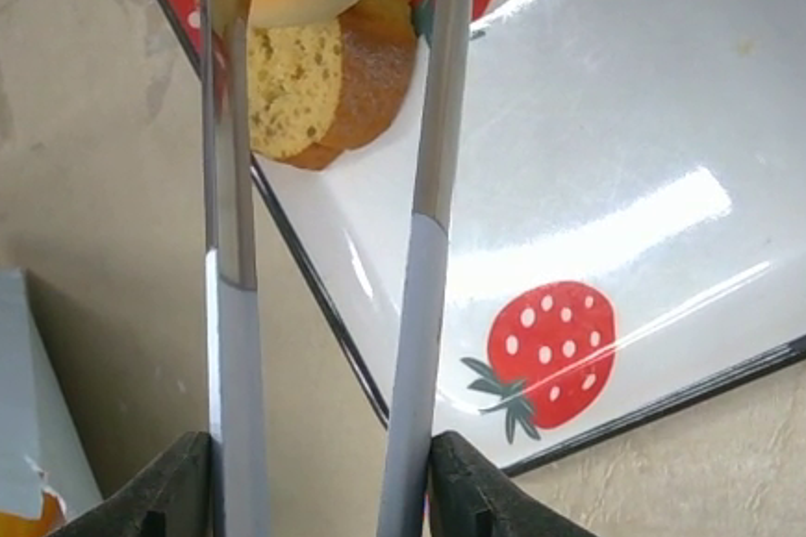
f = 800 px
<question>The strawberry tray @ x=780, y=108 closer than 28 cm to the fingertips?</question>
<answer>Yep.</answer>
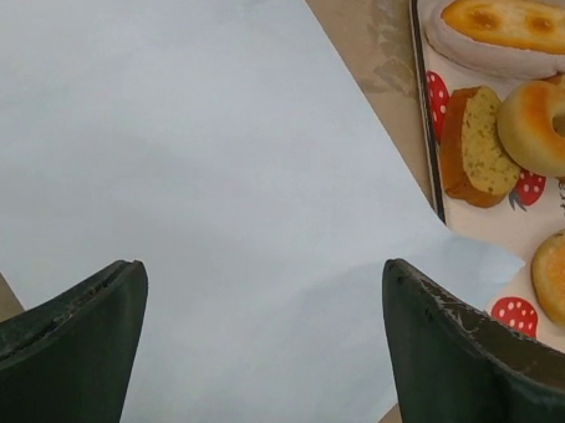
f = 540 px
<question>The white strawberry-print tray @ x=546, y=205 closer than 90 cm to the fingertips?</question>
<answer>Yep.</answer>
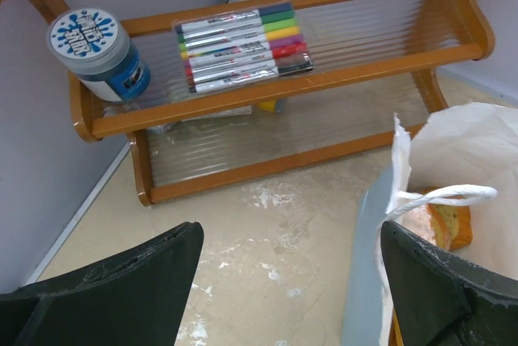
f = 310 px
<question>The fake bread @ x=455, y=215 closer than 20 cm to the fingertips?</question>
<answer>Nope.</answer>
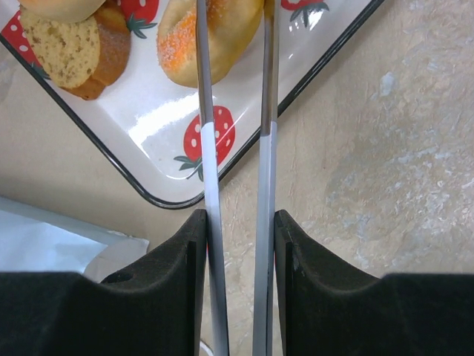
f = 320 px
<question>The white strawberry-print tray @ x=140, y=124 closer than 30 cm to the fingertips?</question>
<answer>Yep.</answer>
